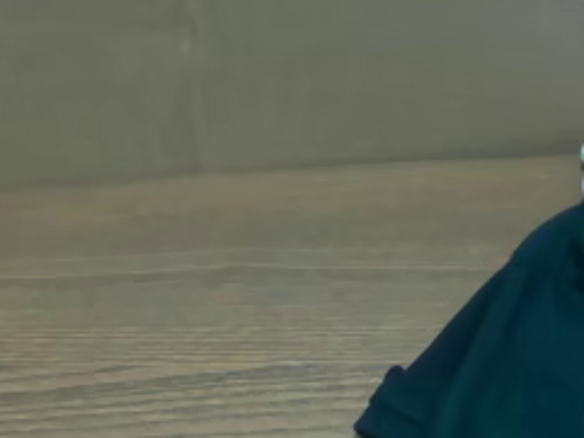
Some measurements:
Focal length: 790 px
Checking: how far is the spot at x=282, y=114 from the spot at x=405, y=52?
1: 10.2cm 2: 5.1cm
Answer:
1
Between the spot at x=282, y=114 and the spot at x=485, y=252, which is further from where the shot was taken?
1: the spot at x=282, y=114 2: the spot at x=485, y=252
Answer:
1
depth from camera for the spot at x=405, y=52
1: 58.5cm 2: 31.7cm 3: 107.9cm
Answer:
1
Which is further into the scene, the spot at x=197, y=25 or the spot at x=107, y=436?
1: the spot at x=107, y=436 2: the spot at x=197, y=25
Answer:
2
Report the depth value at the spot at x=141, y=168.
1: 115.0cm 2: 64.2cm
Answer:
2
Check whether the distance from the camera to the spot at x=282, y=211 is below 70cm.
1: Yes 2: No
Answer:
1
